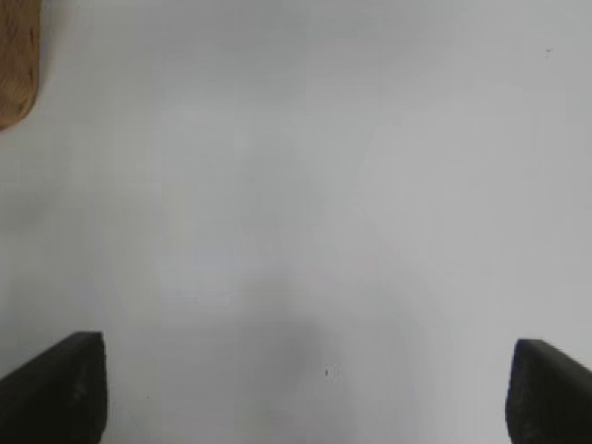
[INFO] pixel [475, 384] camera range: 30.0 centimetres.
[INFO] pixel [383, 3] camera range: 35.5 centimetres.
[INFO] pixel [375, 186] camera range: 32.9 centimetres.
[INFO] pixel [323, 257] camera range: 32.2 centimetres.
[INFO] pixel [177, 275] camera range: 32.7 centimetres.
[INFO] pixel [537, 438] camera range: 10.9 centimetres.
